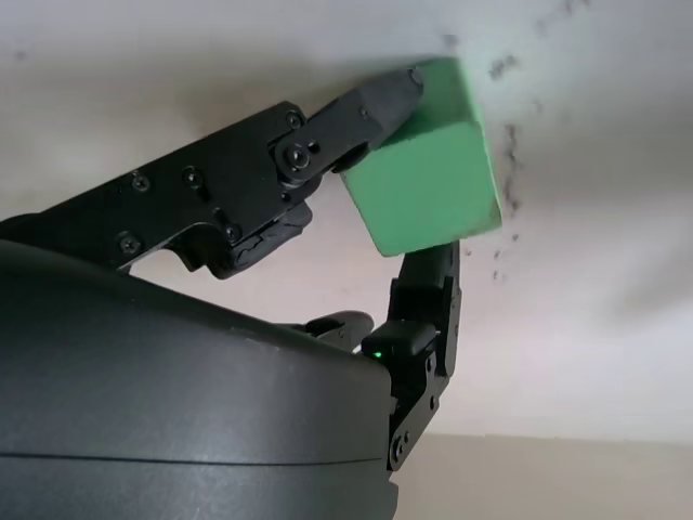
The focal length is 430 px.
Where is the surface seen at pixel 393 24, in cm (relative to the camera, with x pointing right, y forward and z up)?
(1.4, 15.3, 8.6)

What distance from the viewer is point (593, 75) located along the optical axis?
164 mm

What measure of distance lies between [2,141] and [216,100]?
12.4cm

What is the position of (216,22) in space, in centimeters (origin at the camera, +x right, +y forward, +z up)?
(-5.2, 15.8, 8.9)

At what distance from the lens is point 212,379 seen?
0.06 m

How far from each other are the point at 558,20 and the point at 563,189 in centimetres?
9.0

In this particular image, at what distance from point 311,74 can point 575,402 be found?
486mm

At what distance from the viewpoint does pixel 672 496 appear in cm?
59.4

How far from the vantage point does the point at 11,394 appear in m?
0.05

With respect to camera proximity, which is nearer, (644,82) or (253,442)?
(253,442)

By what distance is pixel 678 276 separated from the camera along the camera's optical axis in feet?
0.89

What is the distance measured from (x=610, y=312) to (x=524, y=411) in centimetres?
27.0

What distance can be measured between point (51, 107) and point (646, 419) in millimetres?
660

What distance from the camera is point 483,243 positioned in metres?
0.26

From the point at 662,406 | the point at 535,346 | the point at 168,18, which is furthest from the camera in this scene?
the point at 662,406

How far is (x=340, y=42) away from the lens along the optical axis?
16.0 cm

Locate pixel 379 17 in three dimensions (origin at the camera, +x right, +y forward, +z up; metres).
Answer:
(0.009, 0.151, 0.087)

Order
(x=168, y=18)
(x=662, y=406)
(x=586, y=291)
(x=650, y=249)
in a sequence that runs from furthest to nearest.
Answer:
(x=662, y=406) → (x=586, y=291) → (x=650, y=249) → (x=168, y=18)

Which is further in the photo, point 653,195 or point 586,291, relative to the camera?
point 586,291

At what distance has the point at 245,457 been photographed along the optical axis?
66 mm

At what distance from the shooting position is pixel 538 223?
0.24 metres

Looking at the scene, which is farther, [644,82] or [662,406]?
[662,406]

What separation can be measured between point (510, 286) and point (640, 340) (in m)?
0.14
